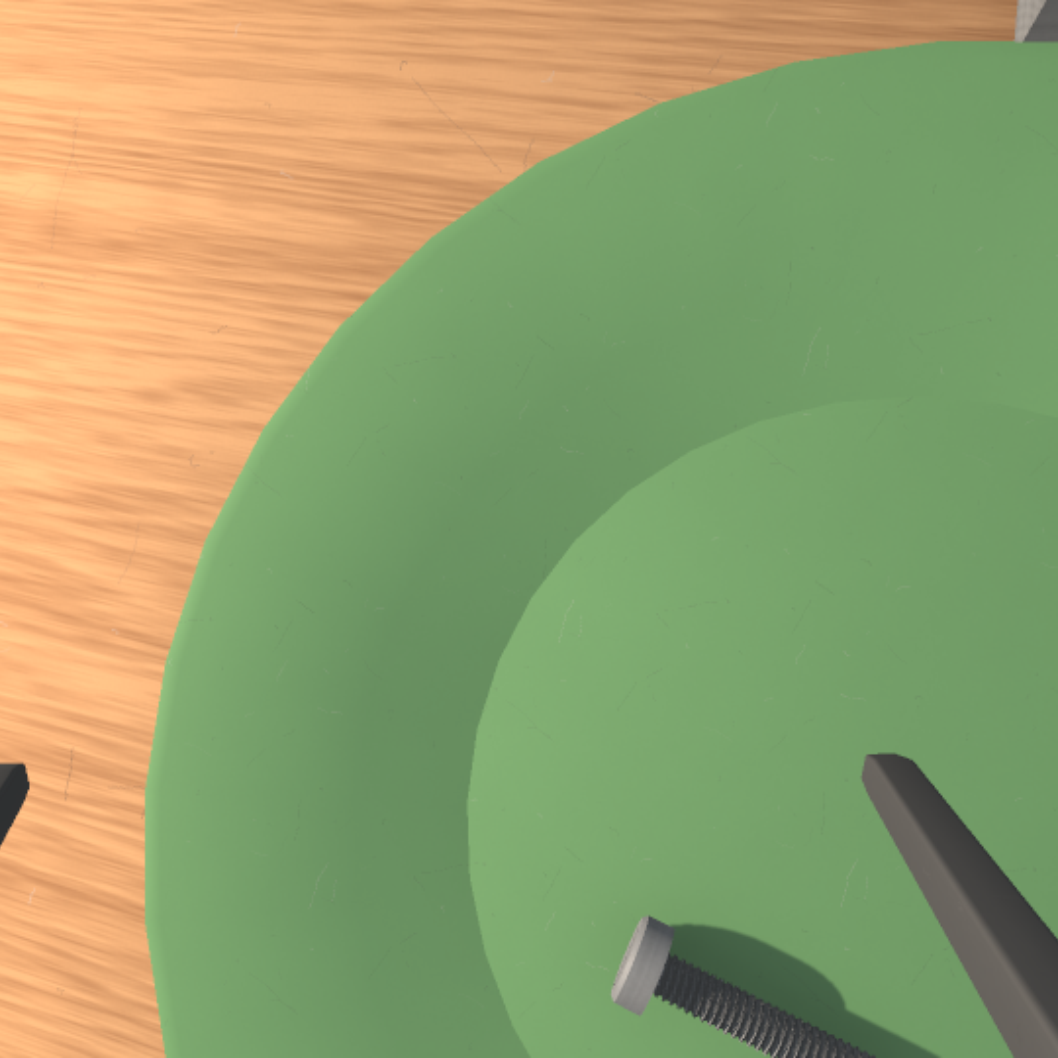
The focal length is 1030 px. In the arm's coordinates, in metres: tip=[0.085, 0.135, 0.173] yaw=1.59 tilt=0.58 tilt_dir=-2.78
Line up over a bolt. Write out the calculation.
Bolt: pixel (716, 1000)
Going straight down, the gripper lands at: (538, 720)
Offset right in the image: about 0.029 m
Offset up in the image: about -0.044 m
Image right, in the arm's axes = (cos(yaw), sin(yaw)) = (cos(1.59), sin(1.59)) = (-0.019, 1.000)
Image up, in the arm's axes = (-sin(yaw), cos(yaw)) = (-1.000, -0.019)
Move = offset right * image right + offset up * image up = 0.029 * (-0.019, 1.000) + (-0.044) * (-1.000, -0.019) = (0.043, 0.030) m
Target = tip + move = (0.085, 0.135) + (0.043, 0.030) = (0.128, 0.165) m
Distance to move = sqrt(0.043^2 + 0.030^2) = 0.052 m
Lined up before the move (within 0.02 m)? 0.052 >= 0.02, so no
